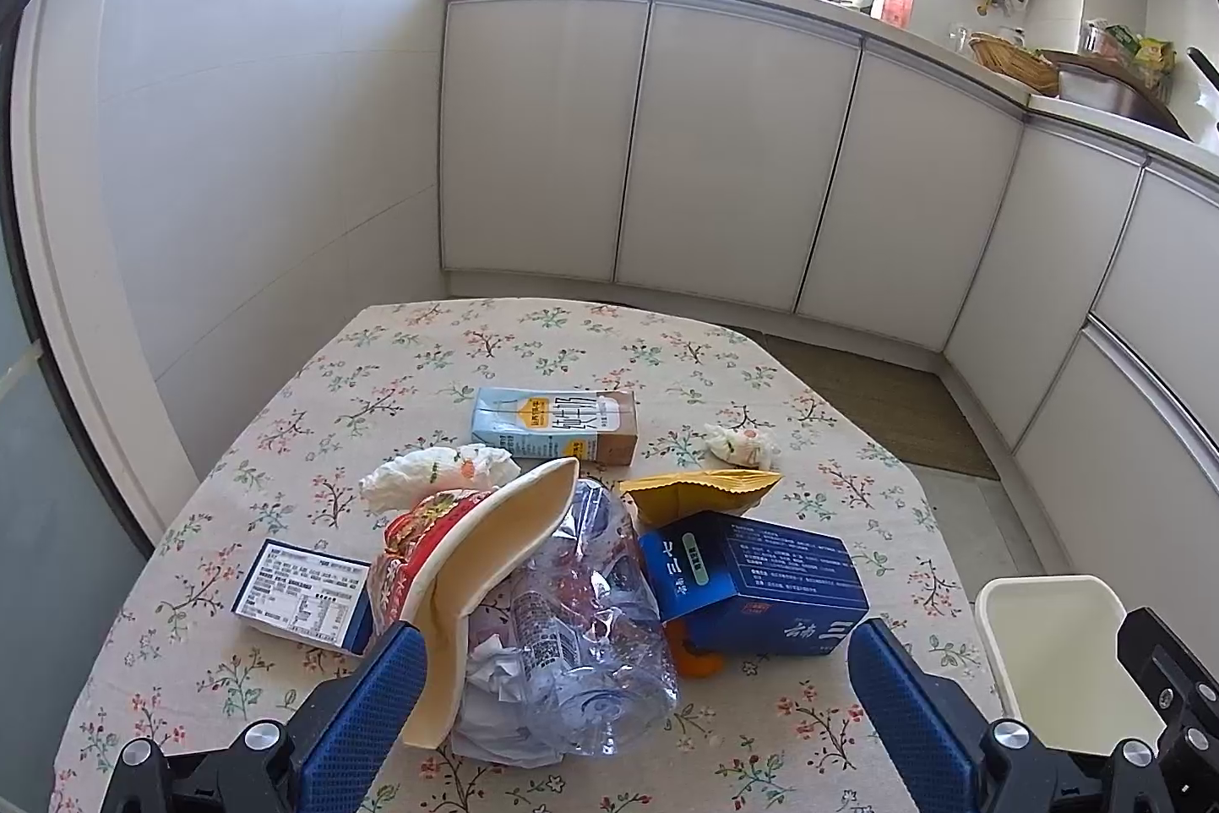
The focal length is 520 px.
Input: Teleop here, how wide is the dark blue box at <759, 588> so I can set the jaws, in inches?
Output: 2.8 in
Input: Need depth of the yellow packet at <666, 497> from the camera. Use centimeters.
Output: 25.2 cm
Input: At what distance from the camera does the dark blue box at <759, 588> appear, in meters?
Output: 0.242 m
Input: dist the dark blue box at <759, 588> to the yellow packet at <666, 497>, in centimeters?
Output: 6.3 cm
